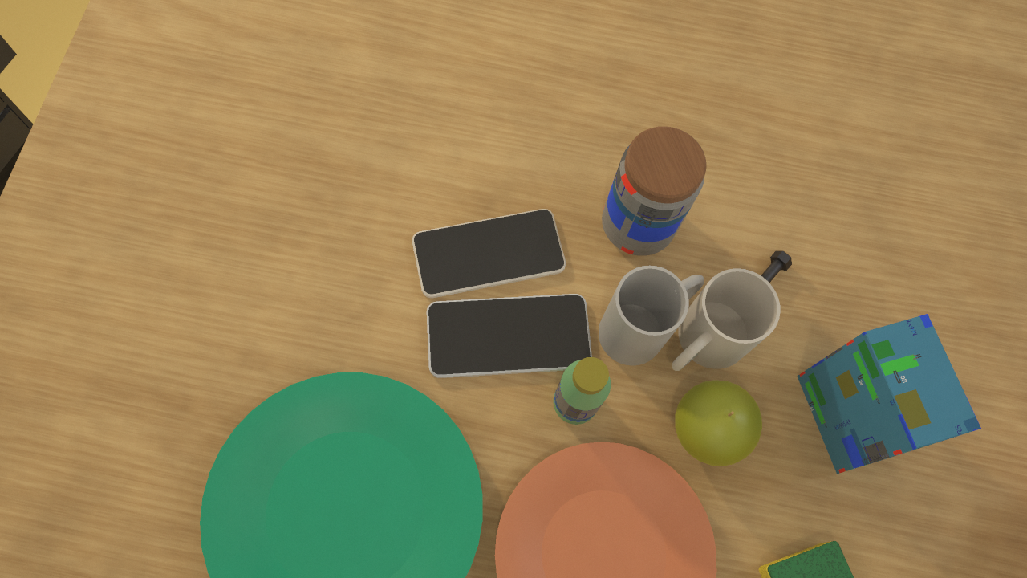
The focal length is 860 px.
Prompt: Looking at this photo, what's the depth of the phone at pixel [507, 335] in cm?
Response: 85.0 cm

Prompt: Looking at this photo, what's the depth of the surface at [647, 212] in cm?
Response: 79.2 cm

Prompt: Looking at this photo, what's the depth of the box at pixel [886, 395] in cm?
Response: 70.3 cm

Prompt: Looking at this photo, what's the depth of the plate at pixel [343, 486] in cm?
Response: 79.7 cm

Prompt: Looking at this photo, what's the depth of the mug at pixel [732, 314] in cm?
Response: 87.3 cm

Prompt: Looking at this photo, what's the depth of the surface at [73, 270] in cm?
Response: 85.8 cm

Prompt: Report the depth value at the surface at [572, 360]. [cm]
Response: 84.4 cm

